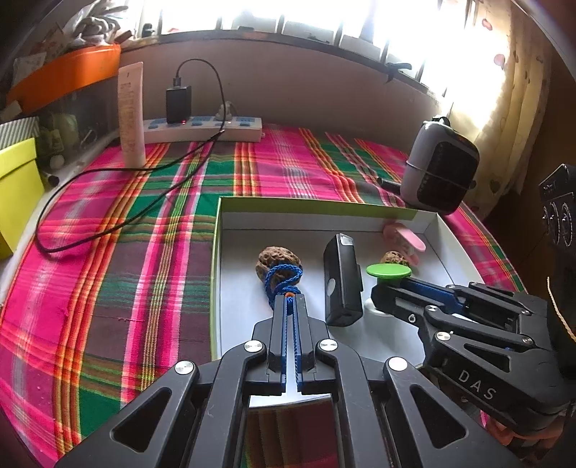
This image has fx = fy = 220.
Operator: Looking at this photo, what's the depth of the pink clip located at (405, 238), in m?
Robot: 0.193 metres
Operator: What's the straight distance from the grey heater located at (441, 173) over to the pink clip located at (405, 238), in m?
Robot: 0.142 metres
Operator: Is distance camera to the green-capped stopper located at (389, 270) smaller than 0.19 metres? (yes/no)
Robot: yes
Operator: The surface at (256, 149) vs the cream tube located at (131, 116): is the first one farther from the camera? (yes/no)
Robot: yes
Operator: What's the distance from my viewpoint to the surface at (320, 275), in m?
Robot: 0.175 metres
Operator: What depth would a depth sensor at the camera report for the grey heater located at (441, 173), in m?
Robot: 0.240 metres
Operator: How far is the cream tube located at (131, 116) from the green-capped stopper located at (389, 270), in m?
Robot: 0.323 metres
